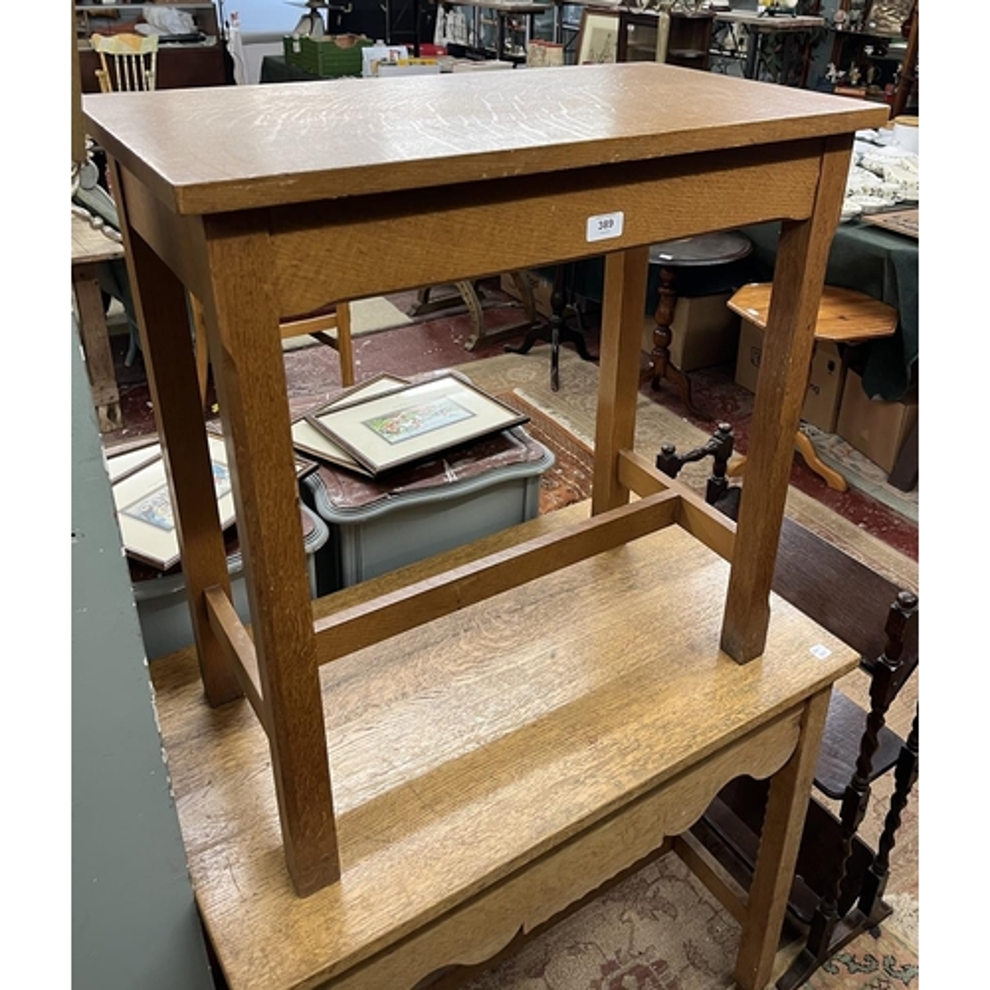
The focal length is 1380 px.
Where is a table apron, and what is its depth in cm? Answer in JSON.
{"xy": [486, 222], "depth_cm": 130.6}
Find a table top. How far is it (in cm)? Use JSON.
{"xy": [428, 153], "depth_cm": 125.3}
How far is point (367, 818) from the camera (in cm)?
153.0
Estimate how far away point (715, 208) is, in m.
1.433
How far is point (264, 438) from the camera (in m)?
1.275
